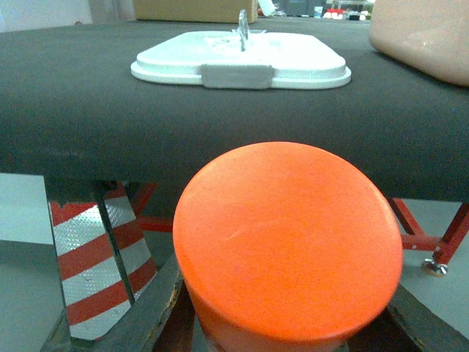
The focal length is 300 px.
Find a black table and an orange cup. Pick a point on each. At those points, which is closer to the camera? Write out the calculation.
Black table: at (89, 125), depth ≈ 23.7 cm
Orange cup: at (286, 237), depth ≈ 5.9 cm
Depths: 5.9 < 23.7
Answer: orange cup
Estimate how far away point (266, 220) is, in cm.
6.1
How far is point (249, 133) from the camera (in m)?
0.224
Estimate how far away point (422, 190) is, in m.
0.229
